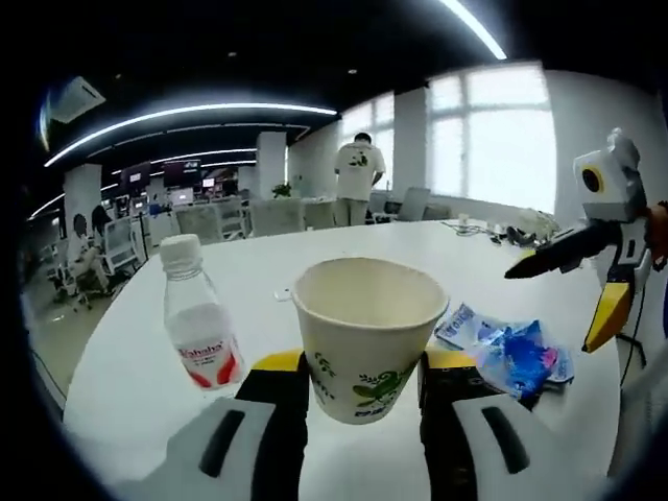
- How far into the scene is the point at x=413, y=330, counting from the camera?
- 7.3 centimeters
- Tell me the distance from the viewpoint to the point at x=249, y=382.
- 7.3 centimeters
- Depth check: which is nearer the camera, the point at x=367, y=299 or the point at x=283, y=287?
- the point at x=367, y=299
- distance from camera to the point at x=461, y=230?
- 116.3 centimeters
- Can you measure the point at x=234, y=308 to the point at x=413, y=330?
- 38.1 centimeters
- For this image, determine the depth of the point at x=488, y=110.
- 177.1 centimeters
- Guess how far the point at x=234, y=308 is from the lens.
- 35.6 centimeters
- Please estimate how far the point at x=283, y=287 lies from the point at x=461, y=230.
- 106.5 centimeters
